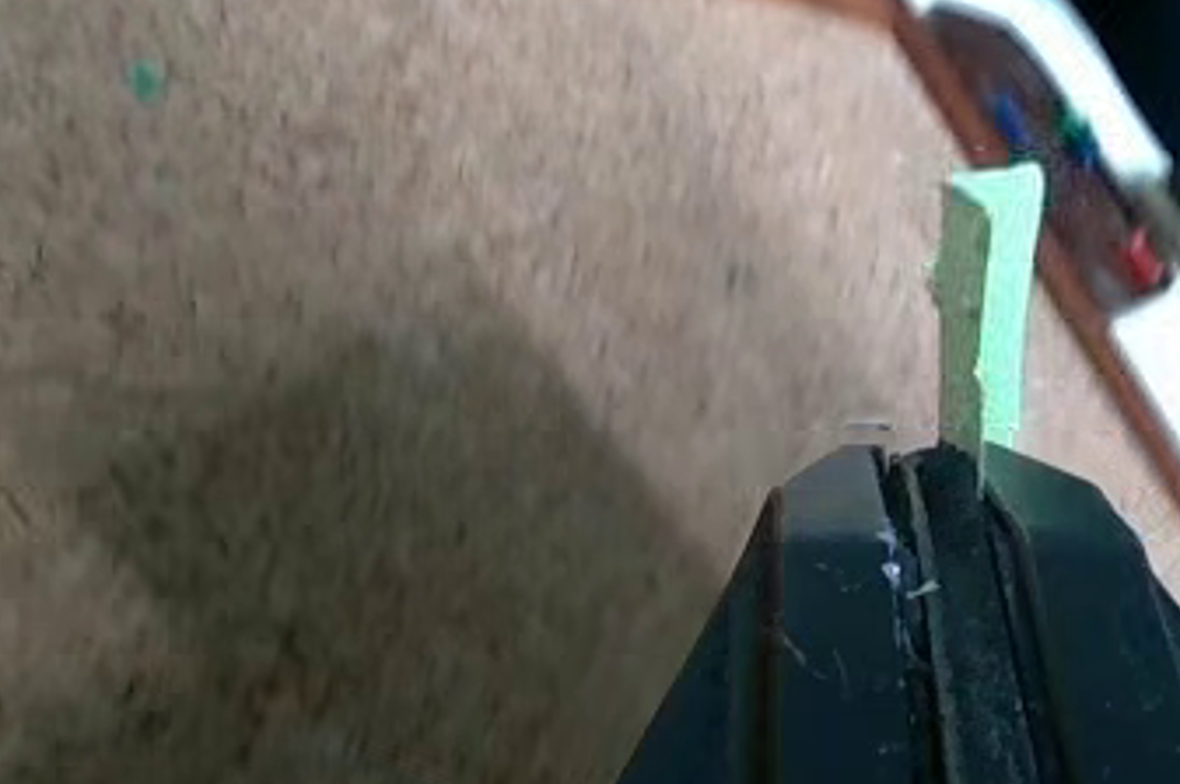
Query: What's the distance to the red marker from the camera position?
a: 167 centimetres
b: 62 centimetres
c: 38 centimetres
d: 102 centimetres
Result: c: 38 centimetres
